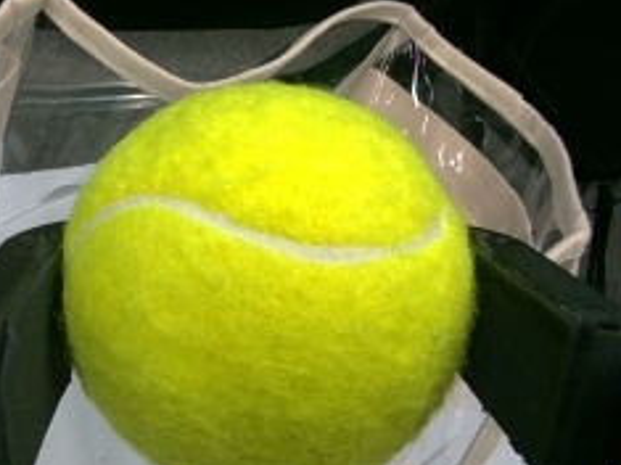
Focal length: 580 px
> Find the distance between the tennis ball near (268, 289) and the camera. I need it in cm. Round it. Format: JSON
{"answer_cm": 7}
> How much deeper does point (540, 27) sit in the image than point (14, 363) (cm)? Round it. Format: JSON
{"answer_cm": 128}
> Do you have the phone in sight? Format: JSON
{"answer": false}
